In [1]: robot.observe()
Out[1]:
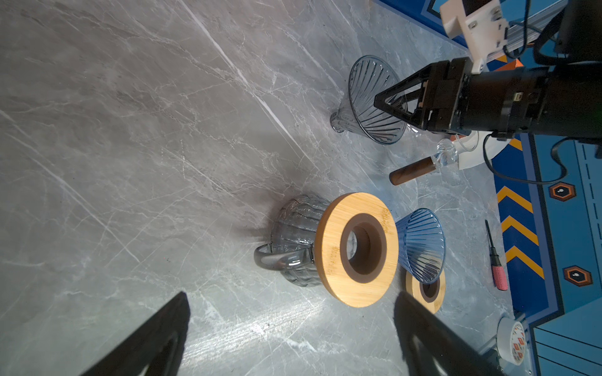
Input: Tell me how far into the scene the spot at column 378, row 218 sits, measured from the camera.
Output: Around 21.4 cm
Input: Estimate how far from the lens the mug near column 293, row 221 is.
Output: Around 23.9 cm
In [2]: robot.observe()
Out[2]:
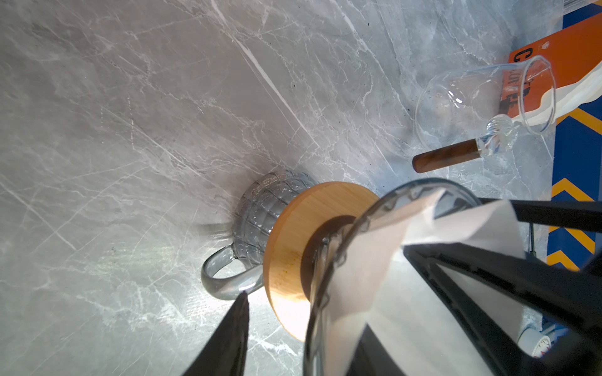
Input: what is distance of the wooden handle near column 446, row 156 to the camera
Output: Around 23.8 cm
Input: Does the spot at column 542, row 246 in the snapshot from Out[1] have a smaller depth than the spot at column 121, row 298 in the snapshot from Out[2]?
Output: Nope
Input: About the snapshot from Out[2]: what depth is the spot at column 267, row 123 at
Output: Around 22.4 cm
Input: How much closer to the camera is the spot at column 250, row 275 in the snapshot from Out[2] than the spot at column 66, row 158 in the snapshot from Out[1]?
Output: 4.9 cm
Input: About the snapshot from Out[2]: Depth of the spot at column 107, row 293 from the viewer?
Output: Around 18.0 cm
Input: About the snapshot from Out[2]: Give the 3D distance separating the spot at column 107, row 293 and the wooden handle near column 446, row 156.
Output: Around 35.6 cm
